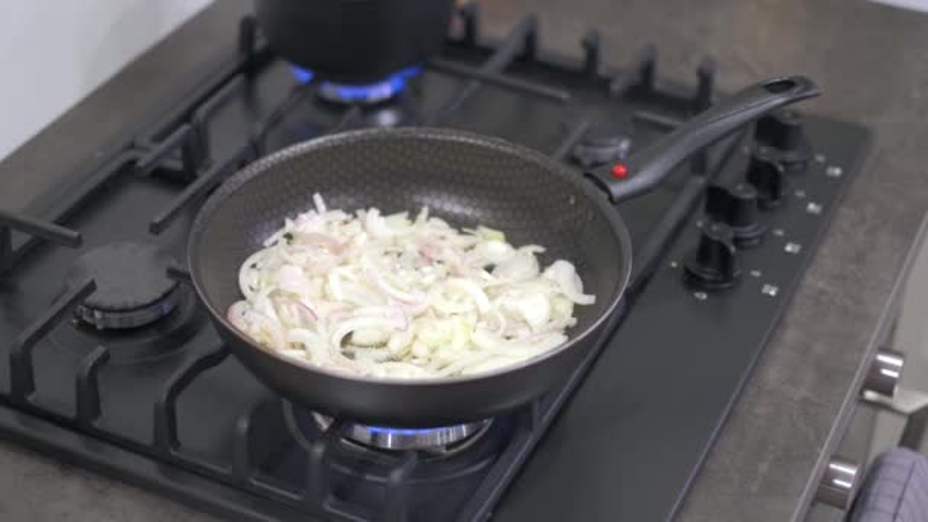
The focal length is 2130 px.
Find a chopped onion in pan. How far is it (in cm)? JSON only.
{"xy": [402, 295], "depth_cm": 132.8}
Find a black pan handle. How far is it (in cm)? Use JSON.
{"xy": [699, 135], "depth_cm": 139.8}
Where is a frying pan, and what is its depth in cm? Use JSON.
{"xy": [458, 200], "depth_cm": 144.5}
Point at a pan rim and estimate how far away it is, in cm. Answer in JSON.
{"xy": [412, 133], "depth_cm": 141.9}
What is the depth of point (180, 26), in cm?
171.8
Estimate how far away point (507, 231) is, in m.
1.437
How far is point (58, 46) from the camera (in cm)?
158.0
